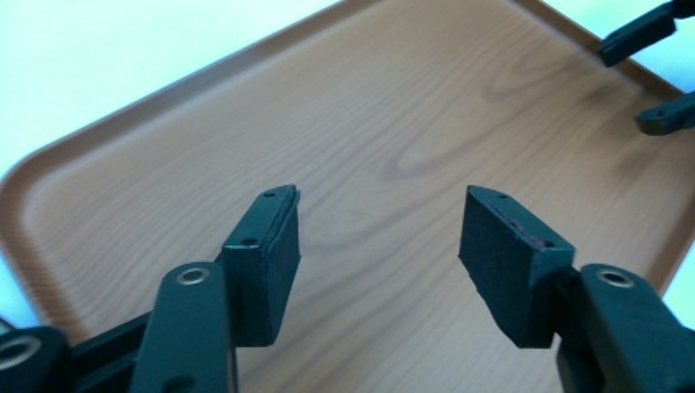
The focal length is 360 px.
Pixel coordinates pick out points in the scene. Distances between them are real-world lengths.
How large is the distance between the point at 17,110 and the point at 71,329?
0.13 metres

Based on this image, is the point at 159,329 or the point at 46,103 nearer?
the point at 159,329

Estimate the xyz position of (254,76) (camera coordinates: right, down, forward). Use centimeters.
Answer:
(-5.8, -7.7, 22.7)

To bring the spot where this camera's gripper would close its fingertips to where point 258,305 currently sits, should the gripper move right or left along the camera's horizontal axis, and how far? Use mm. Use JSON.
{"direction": "left", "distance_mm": 29}

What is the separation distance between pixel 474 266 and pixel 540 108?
192 mm

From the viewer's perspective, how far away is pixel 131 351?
6.6 centimetres

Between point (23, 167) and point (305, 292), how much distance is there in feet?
0.50

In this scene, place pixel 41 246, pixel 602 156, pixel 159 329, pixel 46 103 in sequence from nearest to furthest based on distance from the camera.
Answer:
pixel 159 329
pixel 41 246
pixel 46 103
pixel 602 156

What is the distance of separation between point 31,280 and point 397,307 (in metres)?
0.16

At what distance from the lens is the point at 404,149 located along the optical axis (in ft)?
0.70

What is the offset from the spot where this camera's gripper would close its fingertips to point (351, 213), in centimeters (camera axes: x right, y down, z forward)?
(-0.8, 0.3, 7.8)

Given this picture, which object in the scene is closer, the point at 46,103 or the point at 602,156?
the point at 46,103

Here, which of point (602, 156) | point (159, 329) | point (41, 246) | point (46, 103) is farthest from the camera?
point (602, 156)

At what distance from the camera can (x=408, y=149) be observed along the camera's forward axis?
8.42 inches

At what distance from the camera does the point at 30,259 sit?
16.0 cm

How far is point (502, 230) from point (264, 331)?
59 millimetres

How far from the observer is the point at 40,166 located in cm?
17.8

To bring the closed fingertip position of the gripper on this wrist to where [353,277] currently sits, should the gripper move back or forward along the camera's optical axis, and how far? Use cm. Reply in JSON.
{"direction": "forward", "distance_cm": 6.3}

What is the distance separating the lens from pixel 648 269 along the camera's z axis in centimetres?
19.5

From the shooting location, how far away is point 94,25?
231 mm

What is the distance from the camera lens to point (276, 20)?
0.25 meters

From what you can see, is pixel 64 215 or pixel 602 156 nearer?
pixel 64 215

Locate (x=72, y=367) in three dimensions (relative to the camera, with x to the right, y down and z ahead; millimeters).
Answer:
(-46, 29, 59)

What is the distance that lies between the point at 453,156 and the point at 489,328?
99 mm

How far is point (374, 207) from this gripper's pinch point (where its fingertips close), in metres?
0.08

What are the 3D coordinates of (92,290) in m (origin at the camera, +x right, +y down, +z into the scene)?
(-0.115, 0.043, 0.160)

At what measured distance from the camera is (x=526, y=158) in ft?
0.72
